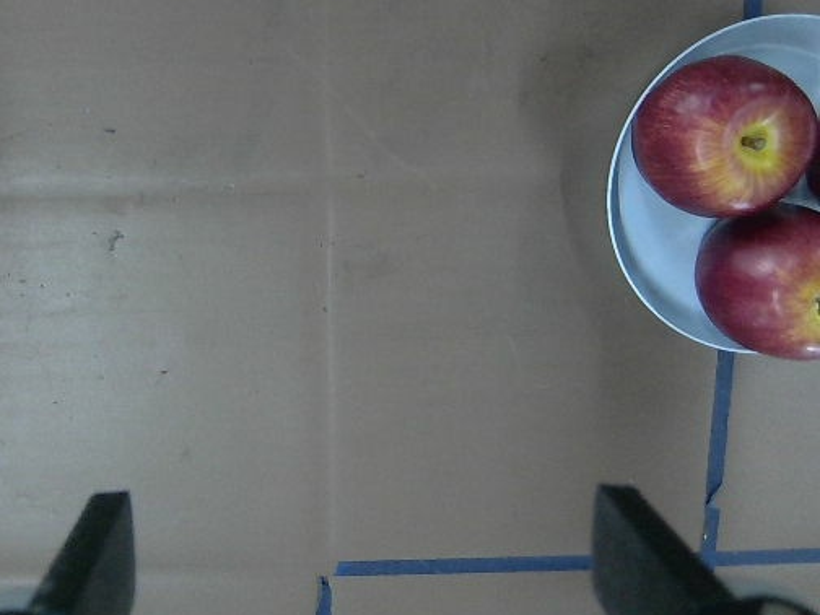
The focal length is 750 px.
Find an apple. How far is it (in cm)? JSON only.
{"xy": [724, 132], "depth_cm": 34.5}
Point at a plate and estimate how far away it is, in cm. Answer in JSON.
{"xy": [654, 238], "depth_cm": 41.4}
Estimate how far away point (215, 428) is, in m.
0.441
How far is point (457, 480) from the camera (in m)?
0.449
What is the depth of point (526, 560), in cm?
45.8
